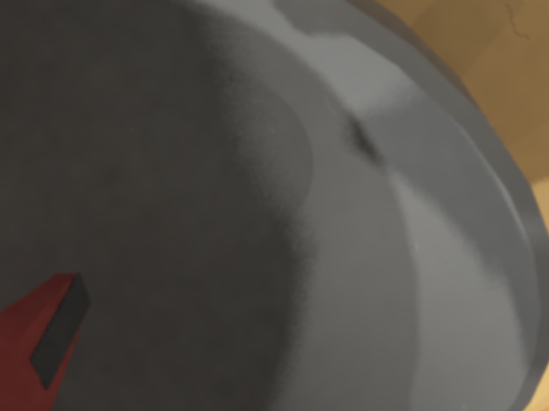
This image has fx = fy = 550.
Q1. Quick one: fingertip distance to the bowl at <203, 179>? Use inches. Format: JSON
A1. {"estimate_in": 2.3}

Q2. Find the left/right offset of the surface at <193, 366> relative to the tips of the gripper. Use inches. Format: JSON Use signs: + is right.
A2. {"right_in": -1.7}

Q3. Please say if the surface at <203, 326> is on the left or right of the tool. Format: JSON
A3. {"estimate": "left"}

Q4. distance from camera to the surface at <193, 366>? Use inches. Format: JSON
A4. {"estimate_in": 6.5}

